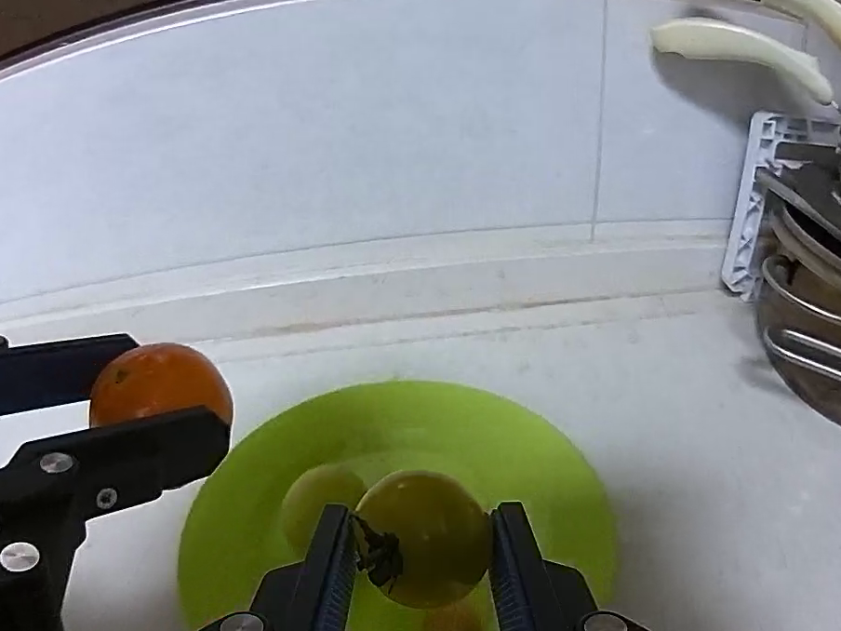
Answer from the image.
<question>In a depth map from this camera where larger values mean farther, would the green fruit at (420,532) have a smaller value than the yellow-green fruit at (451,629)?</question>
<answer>Yes</answer>
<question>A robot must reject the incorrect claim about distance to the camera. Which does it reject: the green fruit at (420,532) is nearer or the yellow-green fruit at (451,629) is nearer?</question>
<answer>The yellow-green fruit is nearer</answer>
